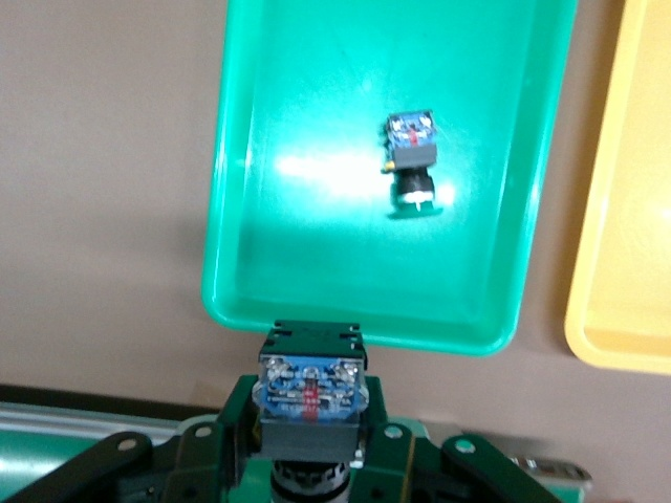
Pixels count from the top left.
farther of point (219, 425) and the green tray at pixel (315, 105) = the green tray at pixel (315, 105)
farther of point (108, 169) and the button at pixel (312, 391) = point (108, 169)
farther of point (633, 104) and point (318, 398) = point (633, 104)
